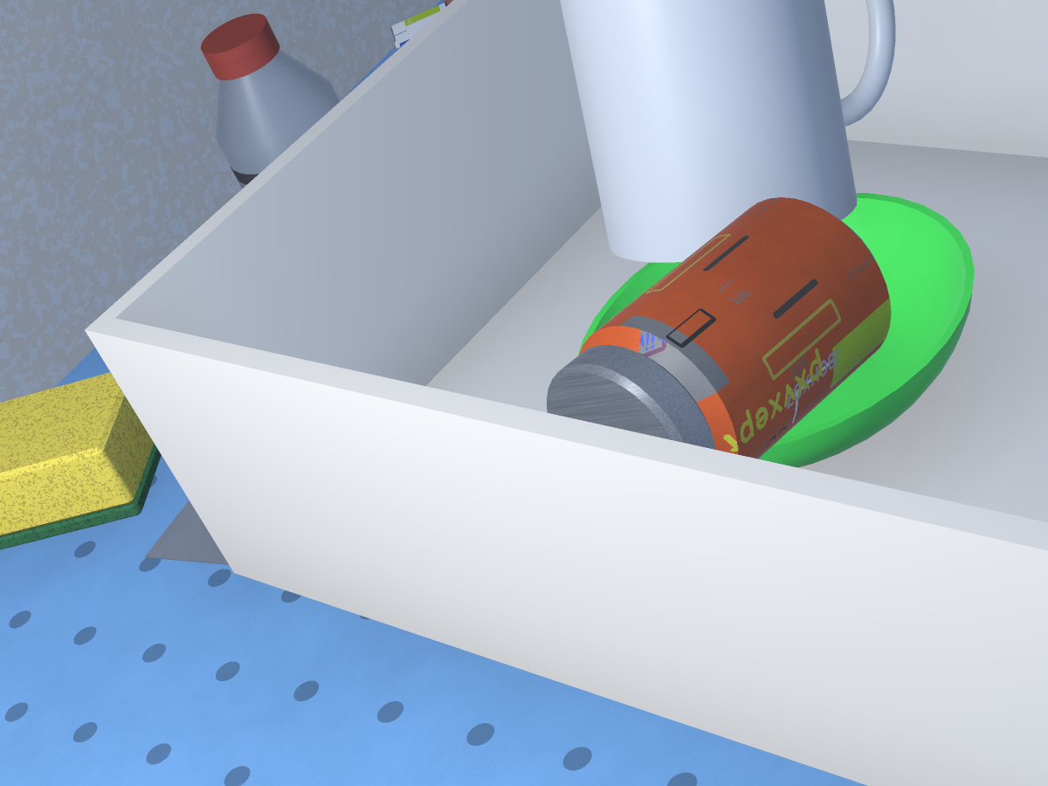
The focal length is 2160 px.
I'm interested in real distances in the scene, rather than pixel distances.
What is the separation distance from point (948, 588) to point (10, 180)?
90.0 cm

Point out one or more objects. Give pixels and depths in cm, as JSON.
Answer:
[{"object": "jar", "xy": [735, 334], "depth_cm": 65.6}]

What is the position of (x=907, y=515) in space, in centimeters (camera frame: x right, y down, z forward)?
(9.3, 3.0, 52.2)

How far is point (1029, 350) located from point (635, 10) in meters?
0.179

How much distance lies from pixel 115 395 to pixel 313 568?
0.162 meters

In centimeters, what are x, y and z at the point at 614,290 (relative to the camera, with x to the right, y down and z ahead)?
(3.6, -4.1, 87.3)

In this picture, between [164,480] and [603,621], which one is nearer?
[603,621]

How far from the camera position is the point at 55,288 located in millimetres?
1342

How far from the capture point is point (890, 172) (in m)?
0.864

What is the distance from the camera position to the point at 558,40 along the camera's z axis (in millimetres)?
894

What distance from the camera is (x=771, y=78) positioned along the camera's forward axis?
0.731m

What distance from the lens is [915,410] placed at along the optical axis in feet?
2.433

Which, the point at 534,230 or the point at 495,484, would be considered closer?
the point at 495,484

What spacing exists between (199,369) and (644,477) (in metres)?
0.197

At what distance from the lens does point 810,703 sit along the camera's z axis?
24.08 inches

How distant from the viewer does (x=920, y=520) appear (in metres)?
0.520

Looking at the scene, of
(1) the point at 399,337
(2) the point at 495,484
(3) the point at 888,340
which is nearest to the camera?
(2) the point at 495,484

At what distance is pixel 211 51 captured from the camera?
0.889 metres
